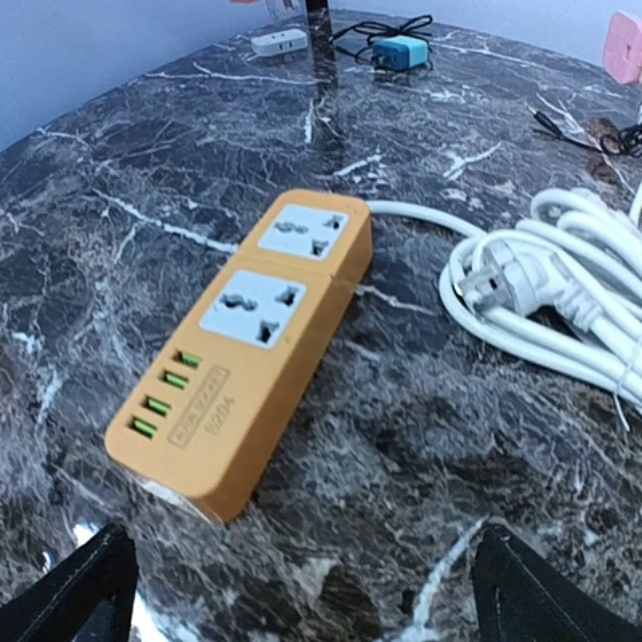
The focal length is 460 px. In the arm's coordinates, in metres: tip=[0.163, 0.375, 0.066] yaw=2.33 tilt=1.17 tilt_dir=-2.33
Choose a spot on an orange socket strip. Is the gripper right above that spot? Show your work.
Orange socket strip: at (201, 424)
Spot straight below the gripper: (328, 589)
Error right in the image ≈ -0.040 m
Error up in the image ≈ 0.050 m
Image right, in the arm's axes = (cos(yaw), sin(yaw)) = (cos(2.33), sin(2.33)) = (-0.688, 0.725)
Image up, in the arm's axes = (-sin(yaw), cos(yaw)) = (-0.725, -0.688)
Move = error right × image right + error up × image up = -0.040 × (-0.688, 0.725) + 0.050 × (-0.725, -0.688) = (-0.009, -0.063) m
New position = tip + move = (0.163, 0.375) + (-0.009, -0.063) = (0.154, 0.312) m
Length of the move = √((-0.009)² + (-0.063)²) = 0.064 m
Lined up (within 0.02 m)? 0.064 ≥ 0.02, so no
